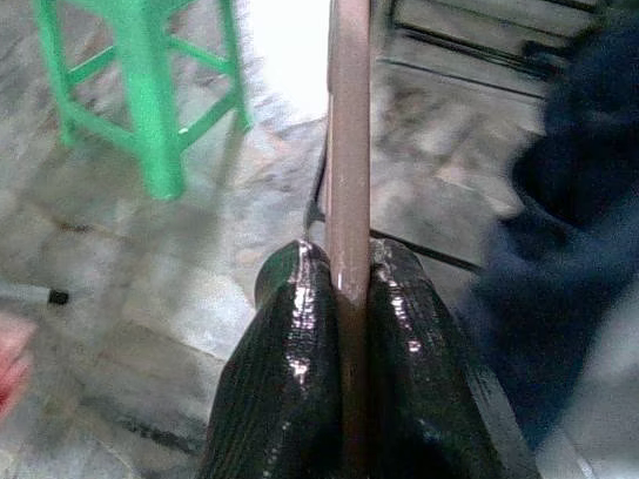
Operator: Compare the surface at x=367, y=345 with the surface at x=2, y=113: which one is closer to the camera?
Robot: the surface at x=367, y=345
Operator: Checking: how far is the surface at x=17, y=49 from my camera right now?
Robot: 1105mm
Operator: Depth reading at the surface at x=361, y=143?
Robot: 92mm
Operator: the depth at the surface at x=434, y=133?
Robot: 1140mm
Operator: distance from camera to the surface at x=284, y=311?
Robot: 67mm
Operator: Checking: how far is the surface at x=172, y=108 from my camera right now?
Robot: 807mm
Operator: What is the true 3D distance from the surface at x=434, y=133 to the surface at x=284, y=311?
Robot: 1138mm
